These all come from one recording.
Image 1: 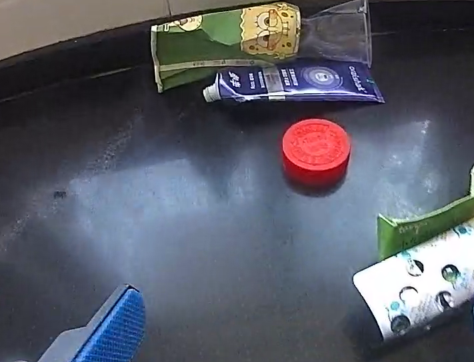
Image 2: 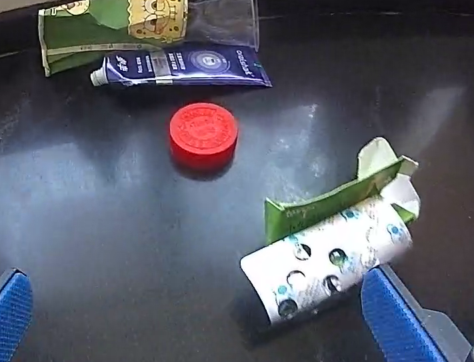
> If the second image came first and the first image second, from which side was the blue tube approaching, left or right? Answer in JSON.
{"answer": "left"}
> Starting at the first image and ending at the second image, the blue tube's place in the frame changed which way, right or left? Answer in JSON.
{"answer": "left"}
